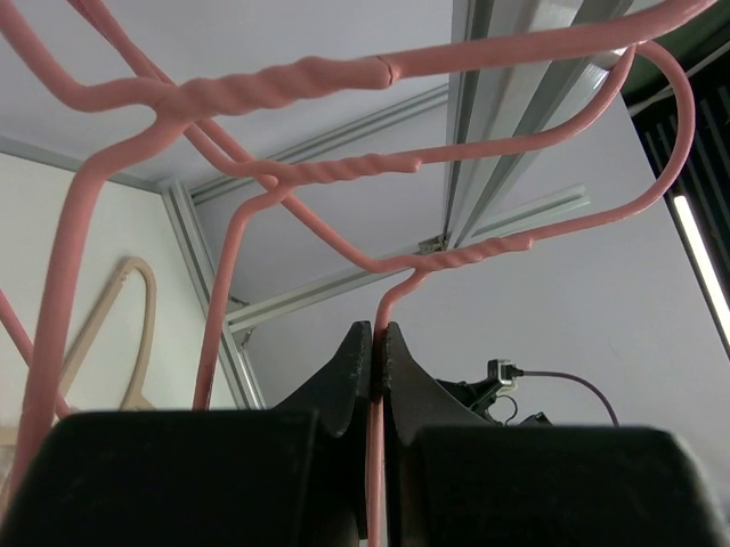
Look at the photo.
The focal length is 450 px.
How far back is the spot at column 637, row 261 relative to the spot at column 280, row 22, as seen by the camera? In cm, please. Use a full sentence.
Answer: Behind the spot at column 280, row 22, at a greater camera distance, sits the spot at column 637, row 261, by 36.0 centimetres.
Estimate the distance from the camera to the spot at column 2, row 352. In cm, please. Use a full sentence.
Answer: Judging by eye, the spot at column 2, row 352 is 45.0 centimetres from the camera.
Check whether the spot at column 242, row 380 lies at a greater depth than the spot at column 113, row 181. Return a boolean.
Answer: True
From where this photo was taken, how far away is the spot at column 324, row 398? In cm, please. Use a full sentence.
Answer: Looking through the camera, the spot at column 324, row 398 is about 8.5 centimetres away.
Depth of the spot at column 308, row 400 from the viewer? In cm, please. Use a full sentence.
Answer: From where the picture was taken, the spot at column 308, row 400 is about 8.4 centimetres away.
